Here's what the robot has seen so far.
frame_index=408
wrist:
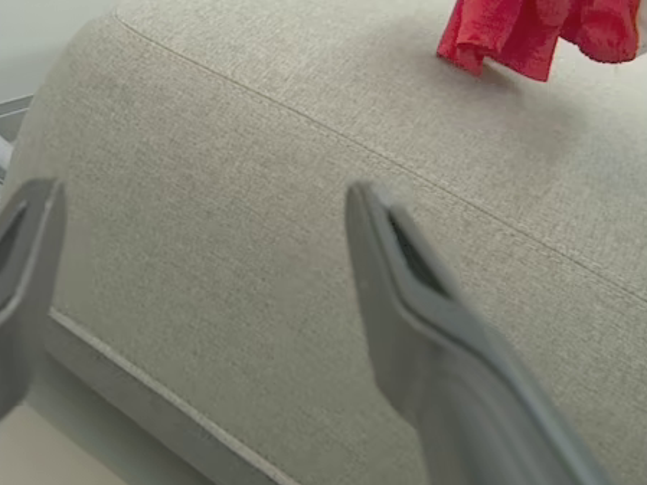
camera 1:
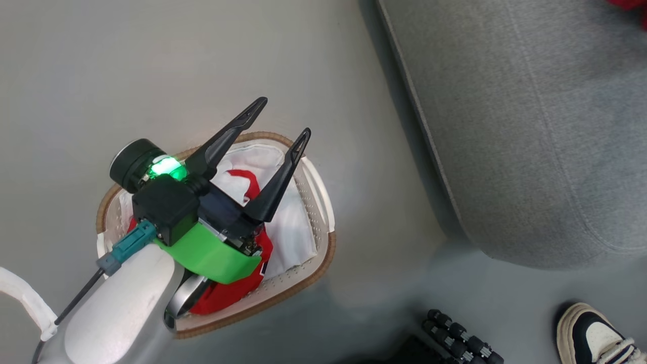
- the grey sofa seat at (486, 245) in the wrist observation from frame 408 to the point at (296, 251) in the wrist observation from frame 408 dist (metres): 0.103
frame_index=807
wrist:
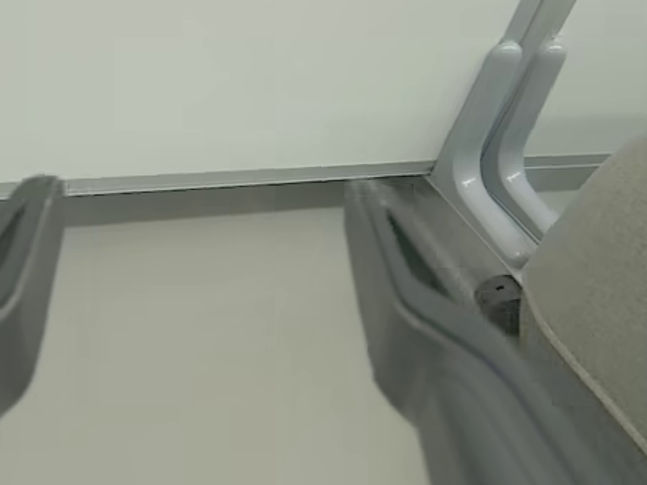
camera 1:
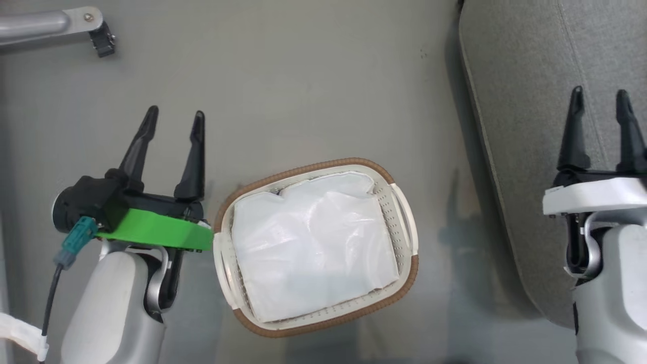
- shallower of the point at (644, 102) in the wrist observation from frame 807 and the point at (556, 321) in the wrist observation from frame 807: point at (556, 321) in the wrist observation from frame 807
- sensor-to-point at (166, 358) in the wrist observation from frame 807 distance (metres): 0.632
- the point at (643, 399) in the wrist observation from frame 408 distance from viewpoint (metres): 0.384
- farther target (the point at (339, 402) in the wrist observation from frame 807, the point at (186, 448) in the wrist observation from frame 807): point at (339, 402) in the wrist observation from frame 807
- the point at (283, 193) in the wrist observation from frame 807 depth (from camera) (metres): 0.882
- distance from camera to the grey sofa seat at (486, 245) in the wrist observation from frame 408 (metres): 0.396
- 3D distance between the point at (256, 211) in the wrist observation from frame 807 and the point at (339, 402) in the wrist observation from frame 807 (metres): 0.273
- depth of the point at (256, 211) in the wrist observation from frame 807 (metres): 0.840
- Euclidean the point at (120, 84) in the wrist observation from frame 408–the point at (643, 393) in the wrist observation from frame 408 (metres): 0.342
